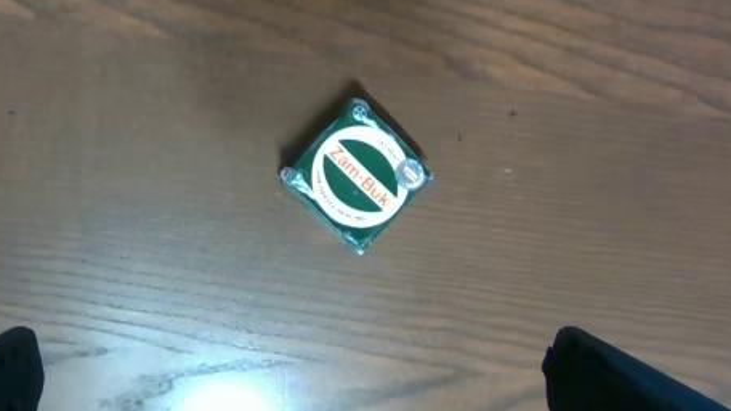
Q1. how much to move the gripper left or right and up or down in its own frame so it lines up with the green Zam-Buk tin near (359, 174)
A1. Move 3.8 centimetres to the right and 5.6 centimetres down.

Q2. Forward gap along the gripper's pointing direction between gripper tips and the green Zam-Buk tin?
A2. That'd be 19.1 centimetres.

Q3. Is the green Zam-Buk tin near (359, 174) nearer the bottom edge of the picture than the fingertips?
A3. No.

